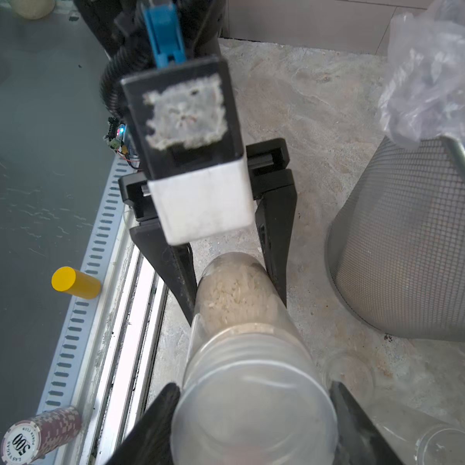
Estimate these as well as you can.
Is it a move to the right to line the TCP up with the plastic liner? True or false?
True

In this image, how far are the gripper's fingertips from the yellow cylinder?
32.2 centimeters in a straight line.

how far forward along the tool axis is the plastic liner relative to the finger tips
Roughly 9.5 centimeters.

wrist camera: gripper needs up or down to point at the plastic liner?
Up, in its own frame.

